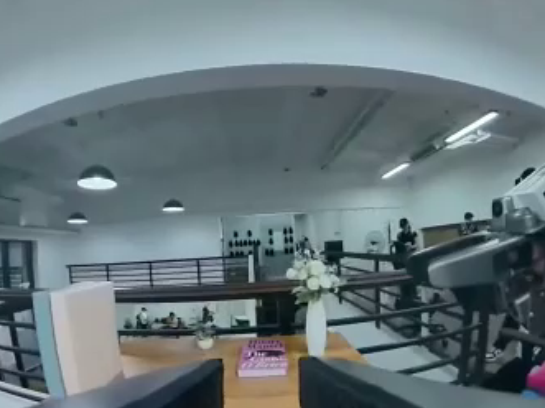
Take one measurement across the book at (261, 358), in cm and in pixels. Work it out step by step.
True span: about 15.7 cm
Edges: (241, 358), (287, 358)
Span in the image = 287 - 241 = 46 px
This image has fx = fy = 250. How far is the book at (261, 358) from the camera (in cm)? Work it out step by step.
Distance = focal length * true span / span in the image = 250 * 15.7 / 46 = 85.3 cm
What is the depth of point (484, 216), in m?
4.041
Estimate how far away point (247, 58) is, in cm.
114.4
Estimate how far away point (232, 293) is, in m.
1.175
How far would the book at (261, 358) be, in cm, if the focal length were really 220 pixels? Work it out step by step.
Distance = focal length * true span / span in the image = 220 * 15.7 / 46 = 75.1 cm
